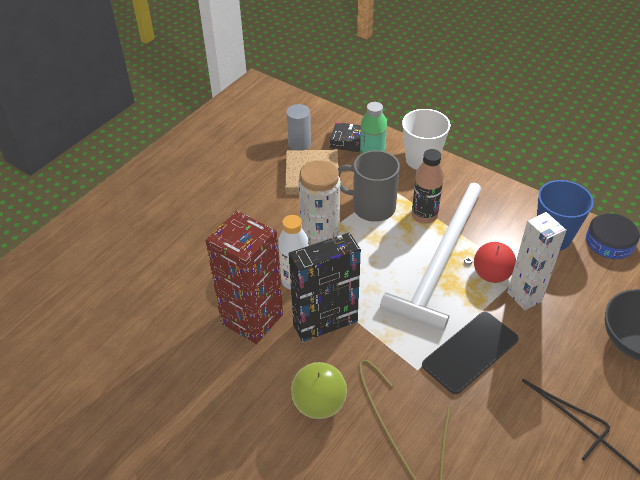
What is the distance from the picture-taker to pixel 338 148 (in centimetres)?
149.5

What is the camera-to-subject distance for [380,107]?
140.3 centimetres

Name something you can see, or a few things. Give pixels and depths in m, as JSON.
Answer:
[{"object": "phone", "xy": [469, 352], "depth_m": 1.155}]

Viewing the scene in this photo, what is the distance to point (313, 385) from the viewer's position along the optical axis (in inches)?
41.12

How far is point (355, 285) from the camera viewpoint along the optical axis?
1133 millimetres

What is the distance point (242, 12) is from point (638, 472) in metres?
2.979

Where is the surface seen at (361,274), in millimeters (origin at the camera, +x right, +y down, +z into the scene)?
(71, 59, 1275)

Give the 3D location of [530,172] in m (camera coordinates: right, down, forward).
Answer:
(0.780, -0.250, 2.745)

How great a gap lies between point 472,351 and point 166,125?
2.089m

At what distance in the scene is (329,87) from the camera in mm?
3114

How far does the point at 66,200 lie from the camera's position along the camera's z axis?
2.674 metres

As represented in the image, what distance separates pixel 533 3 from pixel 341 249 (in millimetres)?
2901

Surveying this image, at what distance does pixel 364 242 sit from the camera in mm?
1325

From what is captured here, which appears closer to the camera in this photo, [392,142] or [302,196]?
[302,196]

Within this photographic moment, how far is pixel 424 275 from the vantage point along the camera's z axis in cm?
124.6

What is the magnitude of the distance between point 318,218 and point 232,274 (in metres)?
0.240

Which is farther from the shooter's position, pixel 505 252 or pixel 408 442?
pixel 505 252

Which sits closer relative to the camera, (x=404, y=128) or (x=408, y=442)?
(x=408, y=442)
